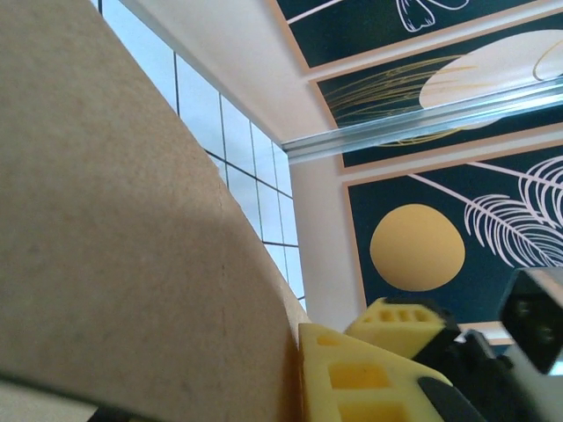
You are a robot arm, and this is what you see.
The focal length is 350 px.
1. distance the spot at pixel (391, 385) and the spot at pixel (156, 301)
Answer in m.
Approximately 0.045 m.
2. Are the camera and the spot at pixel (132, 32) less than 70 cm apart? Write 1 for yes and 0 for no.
1
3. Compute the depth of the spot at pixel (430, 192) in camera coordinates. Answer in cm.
Approximately 71.1 cm.
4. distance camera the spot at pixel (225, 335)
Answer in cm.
Approximately 6.2 cm.
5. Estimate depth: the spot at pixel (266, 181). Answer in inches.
Approximately 22.9 in.
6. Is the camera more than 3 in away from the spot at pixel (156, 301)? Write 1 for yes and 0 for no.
0
